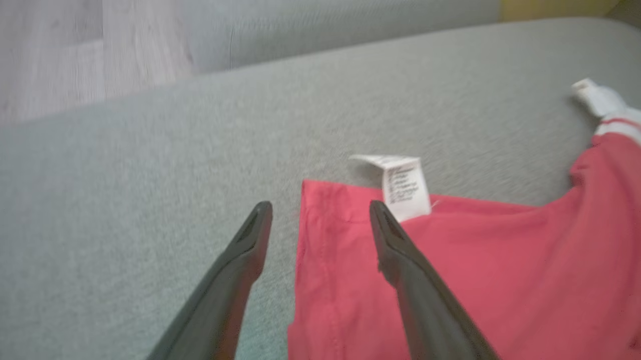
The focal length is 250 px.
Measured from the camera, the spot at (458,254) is 0.147 meters away.
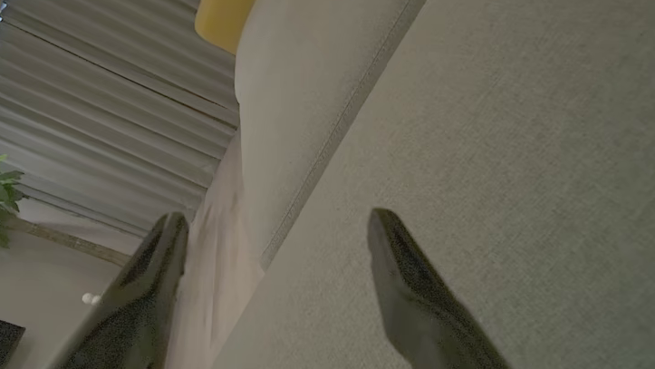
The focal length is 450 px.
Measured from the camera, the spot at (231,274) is 2.112 meters away.
